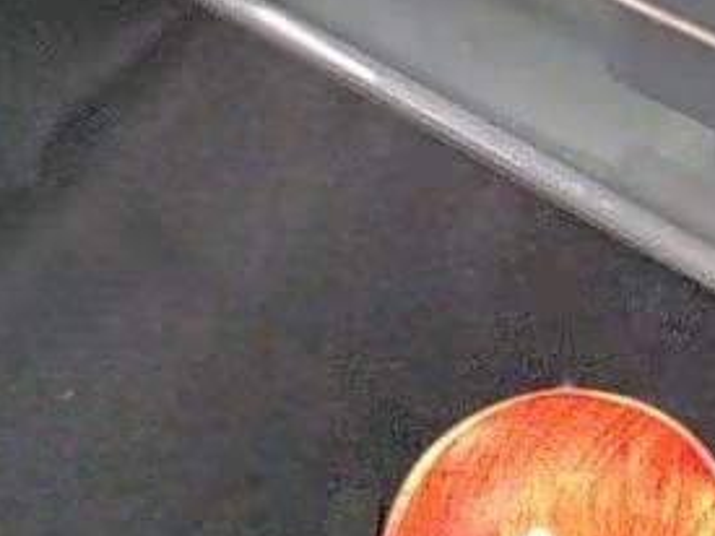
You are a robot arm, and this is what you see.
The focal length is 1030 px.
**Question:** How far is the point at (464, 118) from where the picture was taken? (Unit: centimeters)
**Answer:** 24.3

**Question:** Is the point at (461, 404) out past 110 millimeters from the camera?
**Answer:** yes

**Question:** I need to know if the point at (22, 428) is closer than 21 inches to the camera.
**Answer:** yes

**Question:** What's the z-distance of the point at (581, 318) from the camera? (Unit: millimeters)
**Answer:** 238

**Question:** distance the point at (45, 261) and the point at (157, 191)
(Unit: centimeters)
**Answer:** 3.1

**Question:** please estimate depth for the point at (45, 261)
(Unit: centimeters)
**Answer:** 25.7

